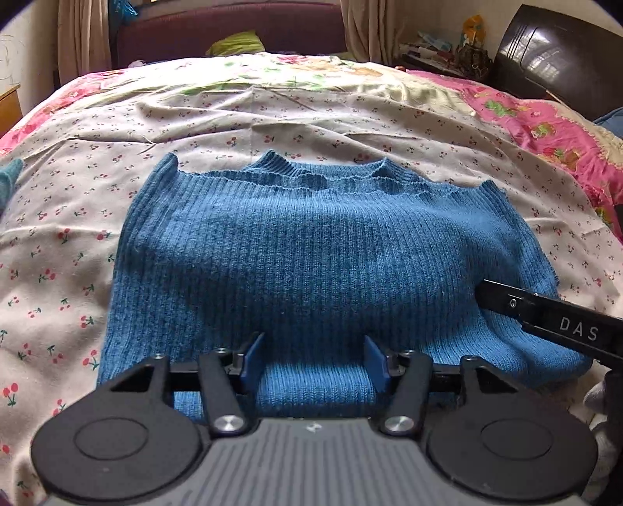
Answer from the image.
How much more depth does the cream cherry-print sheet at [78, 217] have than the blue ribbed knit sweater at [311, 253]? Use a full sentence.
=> Compared with the blue ribbed knit sweater at [311, 253], the cream cherry-print sheet at [78, 217] is farther from the lens by 35 millimetres.
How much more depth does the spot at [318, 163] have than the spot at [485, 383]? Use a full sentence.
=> Compared with the spot at [485, 383], the spot at [318, 163] is farther from the lens by 227 millimetres.
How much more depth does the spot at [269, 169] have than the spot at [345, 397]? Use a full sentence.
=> Compared with the spot at [345, 397], the spot at [269, 169] is farther from the lens by 123 millimetres.
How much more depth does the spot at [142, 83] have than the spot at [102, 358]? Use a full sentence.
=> Compared with the spot at [102, 358], the spot at [142, 83] is farther from the lens by 458 millimetres.
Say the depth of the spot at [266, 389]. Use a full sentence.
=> The estimated depth of the spot at [266, 389] from the camera is 136 millimetres.
